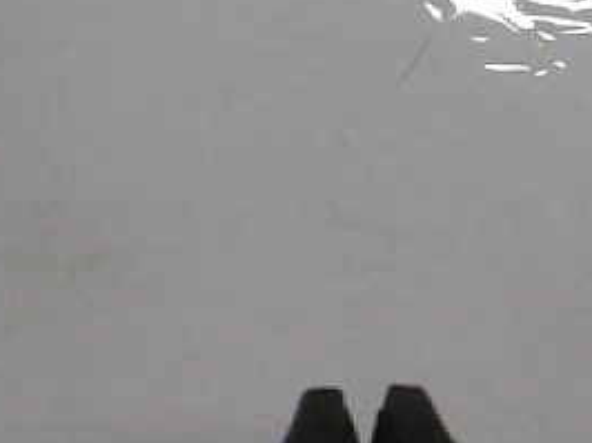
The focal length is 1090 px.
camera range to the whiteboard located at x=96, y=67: 0.289m.
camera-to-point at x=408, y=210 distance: 0.272m.
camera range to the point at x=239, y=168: 0.279m.
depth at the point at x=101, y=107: 0.286m.
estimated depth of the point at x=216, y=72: 0.287m.
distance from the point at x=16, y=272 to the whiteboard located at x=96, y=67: 0.057m.
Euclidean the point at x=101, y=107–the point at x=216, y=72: 0.031m.
